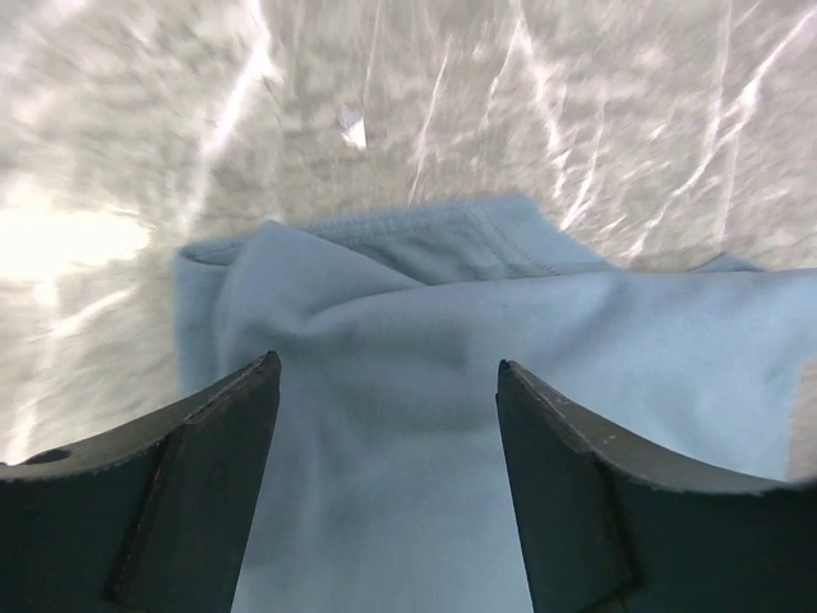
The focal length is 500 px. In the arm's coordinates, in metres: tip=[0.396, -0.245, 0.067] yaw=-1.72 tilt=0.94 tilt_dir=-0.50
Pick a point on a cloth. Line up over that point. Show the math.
Cloth: at (392, 313)
Going straight down, the gripper lands at: (353, 357)
Offset right in the picture ≈ 0.013 m
Offset up in the picture ≈ 0.015 m
Picture right, in the arm's axes = (cos(yaw), sin(yaw)) = (cos(-1.72), sin(-1.72)) = (-0.149, -0.989)
Picture up, in the arm's axes = (-sin(yaw), cos(yaw)) = (0.989, -0.149)
Move = offset right * picture right + offset up * picture up = 0.013 * (-0.149, -0.989) + 0.015 * (0.989, -0.149) = (0.013, -0.015) m
Target = tip + move = (0.396, -0.245) + (0.013, -0.015) = (0.409, -0.260) m
Distance to move = sqrt(0.013^2 + (-0.015)^2) = 0.01985 m
Lined up to begin with (within 0.02 m)? 0.01985 < 0.02, so yes
